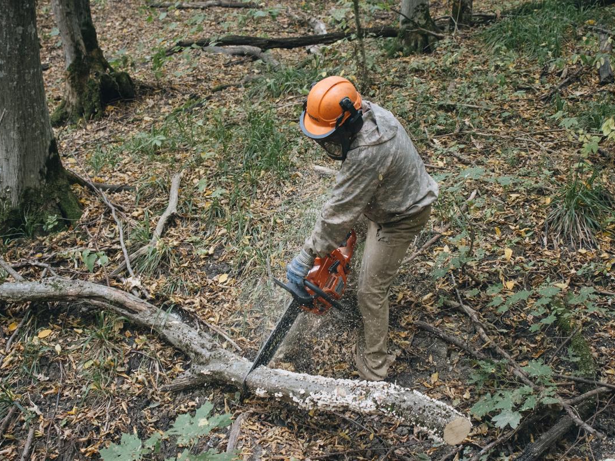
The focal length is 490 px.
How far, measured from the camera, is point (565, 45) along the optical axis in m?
6.91

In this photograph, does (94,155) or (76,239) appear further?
(94,155)

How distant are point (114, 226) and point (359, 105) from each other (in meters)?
3.22

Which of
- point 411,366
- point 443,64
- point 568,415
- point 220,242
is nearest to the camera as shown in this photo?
point 568,415

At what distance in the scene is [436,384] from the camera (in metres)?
3.43

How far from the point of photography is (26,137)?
4739 mm

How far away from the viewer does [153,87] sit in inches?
322

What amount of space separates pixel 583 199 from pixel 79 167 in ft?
18.2

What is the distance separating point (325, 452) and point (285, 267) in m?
1.69

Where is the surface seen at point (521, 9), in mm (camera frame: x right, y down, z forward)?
(3450, -3567, 7931)

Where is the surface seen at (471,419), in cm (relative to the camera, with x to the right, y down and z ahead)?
(105, 121, 315)

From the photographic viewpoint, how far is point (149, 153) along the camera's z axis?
613 centimetres

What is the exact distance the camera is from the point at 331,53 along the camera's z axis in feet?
26.7

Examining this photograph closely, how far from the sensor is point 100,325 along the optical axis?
13.2 feet

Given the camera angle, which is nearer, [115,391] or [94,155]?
[115,391]

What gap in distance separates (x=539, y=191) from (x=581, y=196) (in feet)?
1.65

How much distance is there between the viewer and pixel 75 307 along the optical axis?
4.23 metres

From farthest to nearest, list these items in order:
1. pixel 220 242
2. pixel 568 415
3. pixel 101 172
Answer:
pixel 101 172, pixel 220 242, pixel 568 415

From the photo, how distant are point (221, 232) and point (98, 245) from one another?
1.19m

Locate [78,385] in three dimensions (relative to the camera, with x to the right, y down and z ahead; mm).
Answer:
(-1706, 1155, 3685)

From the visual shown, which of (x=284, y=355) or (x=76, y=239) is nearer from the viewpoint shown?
(x=284, y=355)

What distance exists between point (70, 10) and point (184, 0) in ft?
17.6

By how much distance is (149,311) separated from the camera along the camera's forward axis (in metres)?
4.01
